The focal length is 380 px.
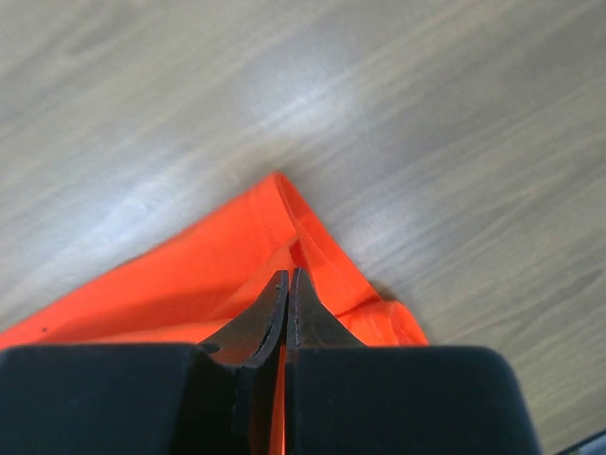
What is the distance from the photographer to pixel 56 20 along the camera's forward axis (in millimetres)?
198

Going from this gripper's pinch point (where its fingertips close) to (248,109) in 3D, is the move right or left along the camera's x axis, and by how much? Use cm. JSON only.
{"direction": "left", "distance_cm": 2.7}

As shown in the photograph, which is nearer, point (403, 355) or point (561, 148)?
point (403, 355)

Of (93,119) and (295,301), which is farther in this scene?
(93,119)

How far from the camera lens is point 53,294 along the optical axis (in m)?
0.229

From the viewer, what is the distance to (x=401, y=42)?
0.693 feet

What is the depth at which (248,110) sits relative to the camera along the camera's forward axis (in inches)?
8.42

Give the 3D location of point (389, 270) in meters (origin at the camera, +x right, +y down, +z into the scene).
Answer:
(0.054, 0.026, 0.239)

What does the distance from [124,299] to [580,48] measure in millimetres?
311

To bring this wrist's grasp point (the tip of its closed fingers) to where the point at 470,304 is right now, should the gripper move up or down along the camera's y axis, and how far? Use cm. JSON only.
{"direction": "down", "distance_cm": 3.0}

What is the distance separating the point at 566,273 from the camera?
0.249 meters

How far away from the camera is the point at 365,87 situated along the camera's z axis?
215 millimetres

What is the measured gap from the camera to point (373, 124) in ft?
0.721

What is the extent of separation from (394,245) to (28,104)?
226mm

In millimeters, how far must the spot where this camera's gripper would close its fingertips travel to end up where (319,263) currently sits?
82

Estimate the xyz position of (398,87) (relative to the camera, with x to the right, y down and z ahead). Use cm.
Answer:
(5.4, -8.3, 21.6)

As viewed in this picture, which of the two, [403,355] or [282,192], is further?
[282,192]

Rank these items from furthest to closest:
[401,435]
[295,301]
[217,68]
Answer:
[217,68], [295,301], [401,435]

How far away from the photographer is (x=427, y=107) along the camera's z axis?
0.720 ft

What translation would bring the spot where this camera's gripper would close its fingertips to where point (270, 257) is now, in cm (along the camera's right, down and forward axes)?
(-1.6, -0.3, 7.7)

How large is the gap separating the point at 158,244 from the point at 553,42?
0.263 meters

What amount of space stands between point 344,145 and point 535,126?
11.8cm

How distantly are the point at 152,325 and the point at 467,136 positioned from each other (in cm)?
22.4

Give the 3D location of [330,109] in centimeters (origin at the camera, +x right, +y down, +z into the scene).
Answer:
(1.5, -7.0, 21.7)

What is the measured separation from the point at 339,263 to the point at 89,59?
183 mm

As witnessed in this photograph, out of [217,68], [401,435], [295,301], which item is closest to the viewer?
[401,435]

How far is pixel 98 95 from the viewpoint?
0.207m
